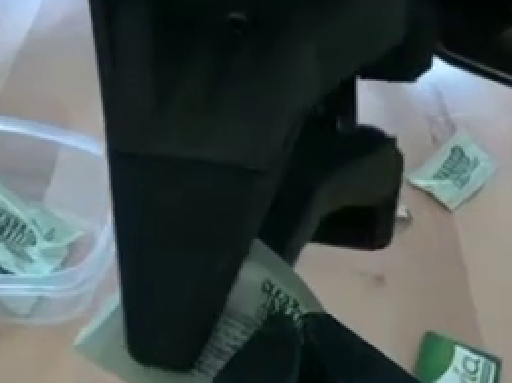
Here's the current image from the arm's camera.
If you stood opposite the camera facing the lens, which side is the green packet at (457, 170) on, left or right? left
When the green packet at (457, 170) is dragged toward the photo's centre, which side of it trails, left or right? right
